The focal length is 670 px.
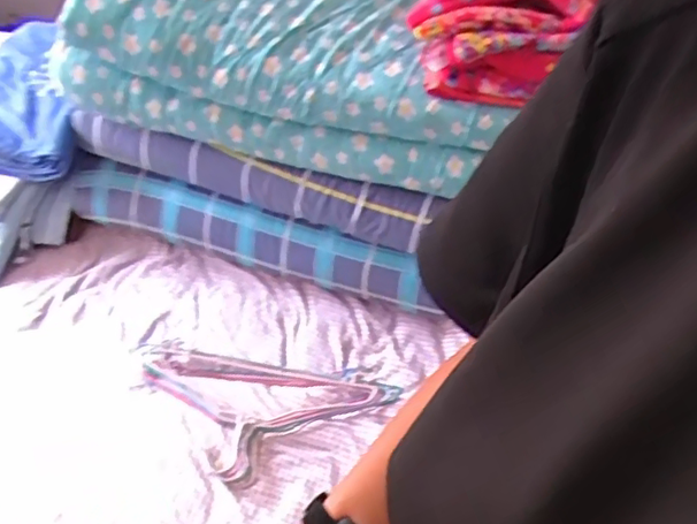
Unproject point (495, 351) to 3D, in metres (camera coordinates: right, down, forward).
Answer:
(0.059, 0.036, 0.271)

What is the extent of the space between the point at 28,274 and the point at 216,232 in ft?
1.258

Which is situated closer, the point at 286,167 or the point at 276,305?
the point at 286,167

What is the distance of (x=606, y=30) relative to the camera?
0.845 feet

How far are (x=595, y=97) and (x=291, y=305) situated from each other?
3.402ft

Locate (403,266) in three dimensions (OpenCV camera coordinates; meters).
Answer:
(0.092, 0.008, 1.141)

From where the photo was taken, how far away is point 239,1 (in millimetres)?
1048

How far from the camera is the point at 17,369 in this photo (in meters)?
1.153

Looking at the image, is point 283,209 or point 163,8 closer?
point 163,8

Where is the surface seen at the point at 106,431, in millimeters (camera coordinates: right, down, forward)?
(-389, 272, 1064)

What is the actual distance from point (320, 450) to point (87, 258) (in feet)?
2.033

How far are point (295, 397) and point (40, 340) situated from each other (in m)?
0.472

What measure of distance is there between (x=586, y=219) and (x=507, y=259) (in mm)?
93

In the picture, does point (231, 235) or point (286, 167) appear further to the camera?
point (231, 235)

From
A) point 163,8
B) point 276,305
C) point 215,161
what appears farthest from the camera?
point 276,305

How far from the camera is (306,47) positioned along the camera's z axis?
1003 mm

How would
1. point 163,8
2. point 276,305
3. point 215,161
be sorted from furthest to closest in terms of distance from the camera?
point 276,305 → point 215,161 → point 163,8

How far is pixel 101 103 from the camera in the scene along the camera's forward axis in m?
1.121

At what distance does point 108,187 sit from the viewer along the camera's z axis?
1.295 meters

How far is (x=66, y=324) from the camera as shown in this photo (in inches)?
47.30

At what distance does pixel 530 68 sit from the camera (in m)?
0.863

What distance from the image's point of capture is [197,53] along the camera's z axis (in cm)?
101.7

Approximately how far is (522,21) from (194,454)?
2.533ft
